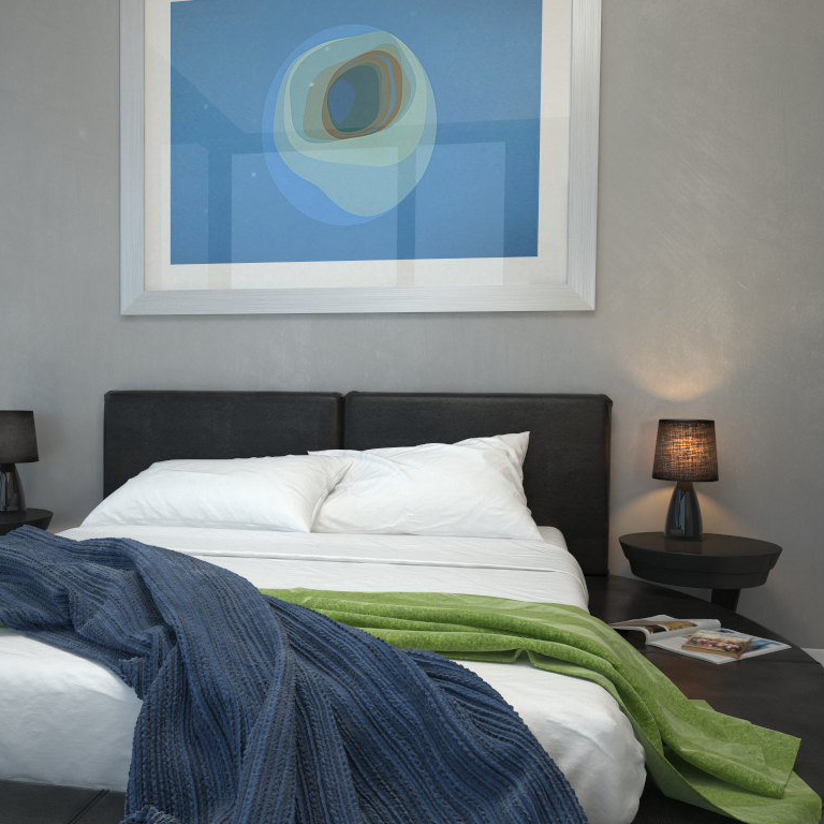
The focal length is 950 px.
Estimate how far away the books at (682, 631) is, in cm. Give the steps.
Edges: (611, 625), (789, 648)
True size ≈ 47.8 cm
Size in pixels = √((789 − 611)² + (648 − 625)²) = 179 px
Depth = focal length × true size / size in pixels = 950 × 47.8 / 179 = 253.7 cm
